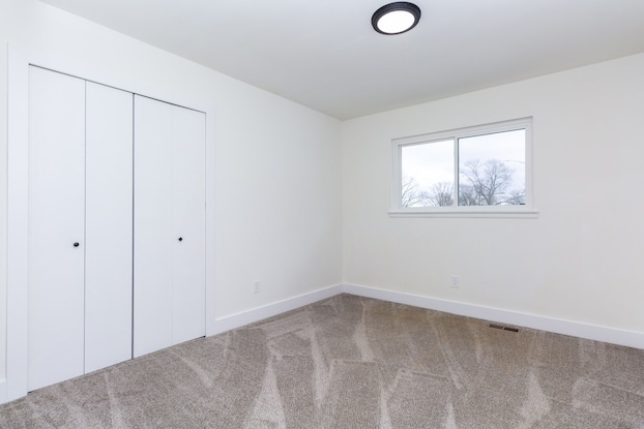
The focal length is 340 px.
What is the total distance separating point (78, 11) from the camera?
2149 mm

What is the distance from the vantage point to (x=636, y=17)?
6.97ft

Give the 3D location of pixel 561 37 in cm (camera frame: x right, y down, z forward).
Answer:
(171, -126, 238)

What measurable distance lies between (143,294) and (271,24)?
84.7 inches

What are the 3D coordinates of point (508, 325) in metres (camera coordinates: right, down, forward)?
(1.77, 1.05, 3.17)

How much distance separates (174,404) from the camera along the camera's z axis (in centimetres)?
190

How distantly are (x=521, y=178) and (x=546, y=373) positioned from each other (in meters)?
1.80

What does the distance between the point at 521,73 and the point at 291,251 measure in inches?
111

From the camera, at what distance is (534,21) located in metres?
2.18

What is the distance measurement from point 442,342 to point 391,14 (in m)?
2.45

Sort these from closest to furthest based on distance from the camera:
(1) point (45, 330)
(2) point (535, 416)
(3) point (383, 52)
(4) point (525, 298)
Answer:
(2) point (535, 416)
(1) point (45, 330)
(3) point (383, 52)
(4) point (525, 298)

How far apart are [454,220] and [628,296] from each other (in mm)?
1503

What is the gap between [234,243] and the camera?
10.4ft

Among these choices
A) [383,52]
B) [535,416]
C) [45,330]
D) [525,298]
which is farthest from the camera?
[525,298]

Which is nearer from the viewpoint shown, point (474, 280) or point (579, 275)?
point (579, 275)

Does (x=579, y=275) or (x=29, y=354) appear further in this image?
(x=579, y=275)

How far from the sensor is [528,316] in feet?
10.2

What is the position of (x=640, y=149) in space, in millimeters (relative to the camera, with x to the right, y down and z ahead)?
(2496, -511, 2611)

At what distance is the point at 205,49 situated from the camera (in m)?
2.61

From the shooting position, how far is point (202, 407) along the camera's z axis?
1.86 meters

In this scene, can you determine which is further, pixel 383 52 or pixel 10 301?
pixel 383 52

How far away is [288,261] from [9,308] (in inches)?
90.3

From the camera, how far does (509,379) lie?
2136 millimetres
